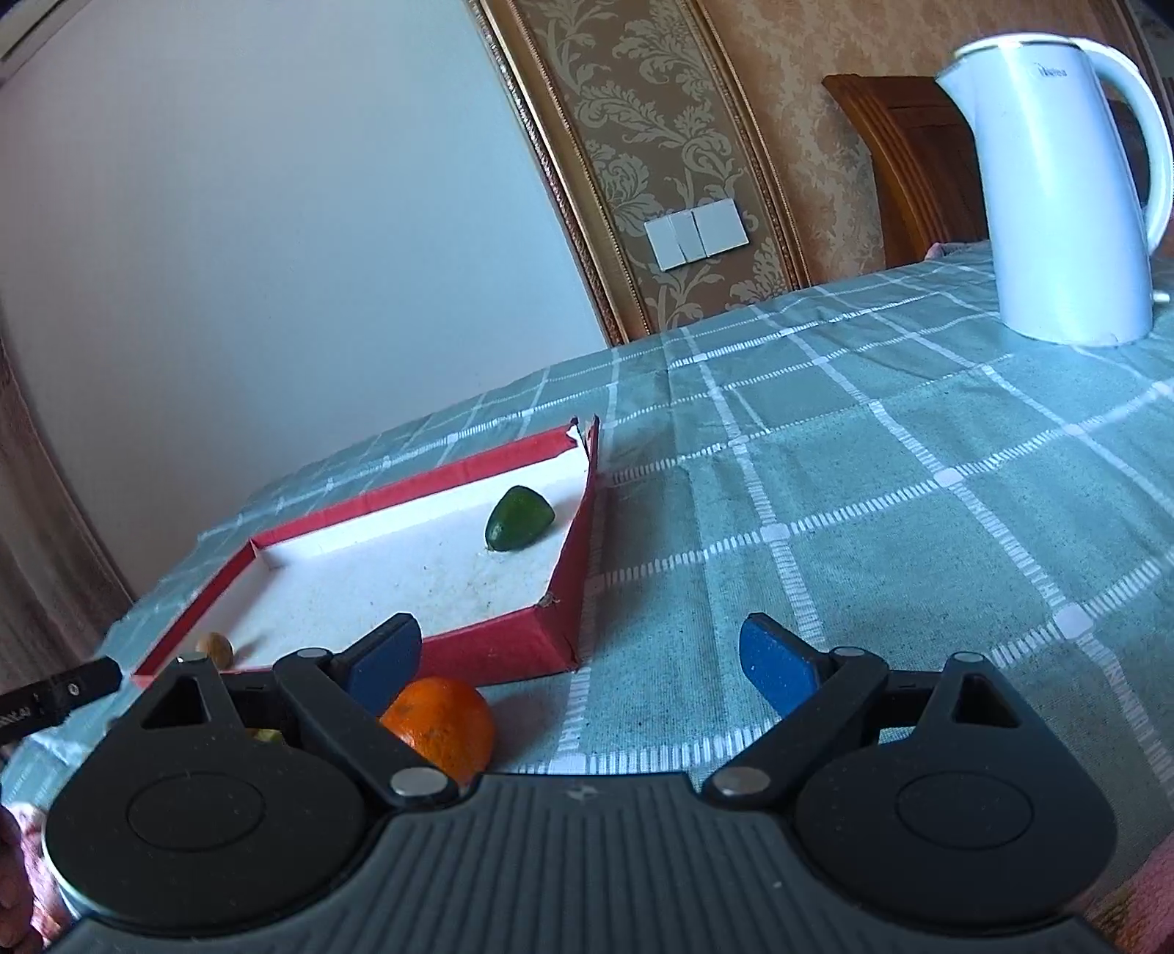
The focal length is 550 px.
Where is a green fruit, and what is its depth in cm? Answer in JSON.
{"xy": [519, 518], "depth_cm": 29.9}
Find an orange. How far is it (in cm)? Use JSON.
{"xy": [442, 717], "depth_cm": 16.6}
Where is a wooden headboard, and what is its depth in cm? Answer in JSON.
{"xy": [919, 140], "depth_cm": 78.2}
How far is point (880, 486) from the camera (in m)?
0.23
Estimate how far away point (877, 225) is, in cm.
93.7
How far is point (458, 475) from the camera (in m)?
0.38
